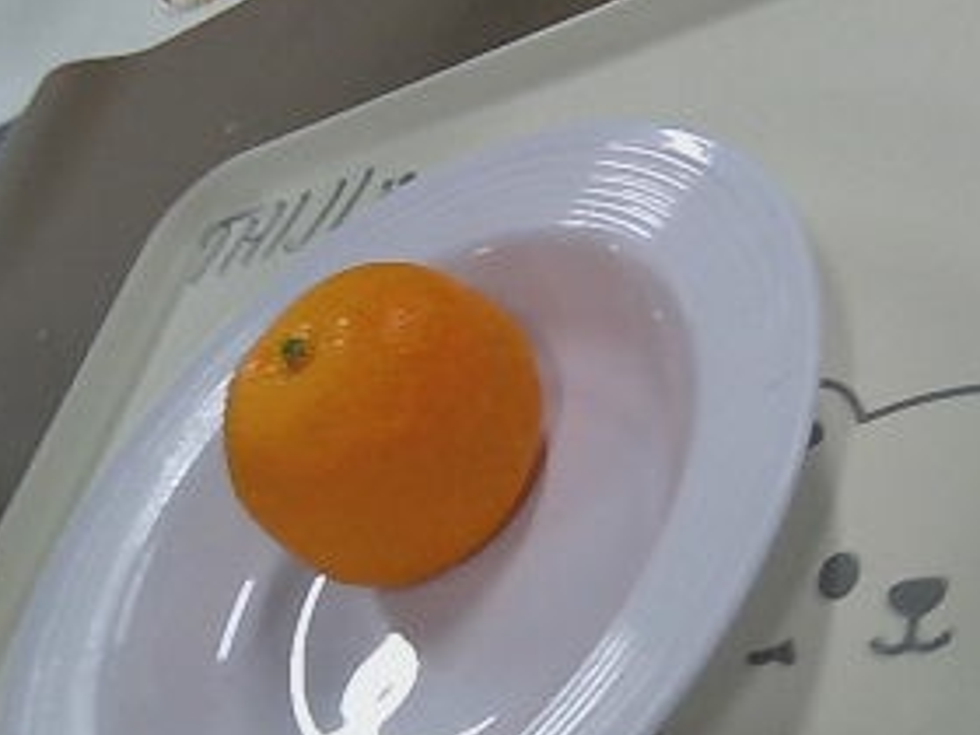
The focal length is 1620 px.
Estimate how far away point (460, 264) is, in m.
0.431
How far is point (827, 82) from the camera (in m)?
0.412
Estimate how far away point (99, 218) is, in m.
0.632
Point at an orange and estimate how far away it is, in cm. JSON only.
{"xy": [379, 421], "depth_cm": 35.4}
